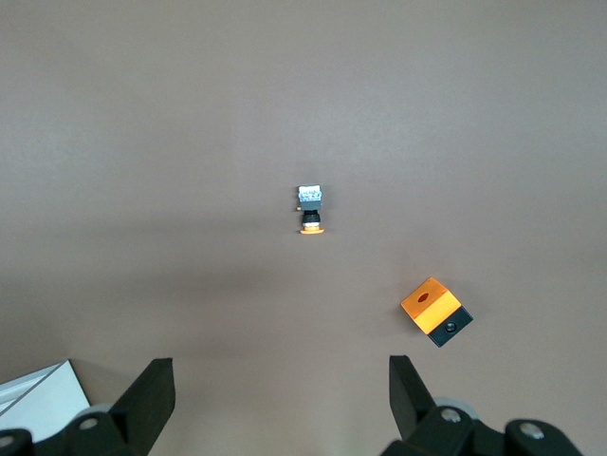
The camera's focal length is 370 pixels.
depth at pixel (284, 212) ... 23.9 in
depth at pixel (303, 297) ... 24.8 in
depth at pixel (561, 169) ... 23.8 in
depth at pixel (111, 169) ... 23.1 in
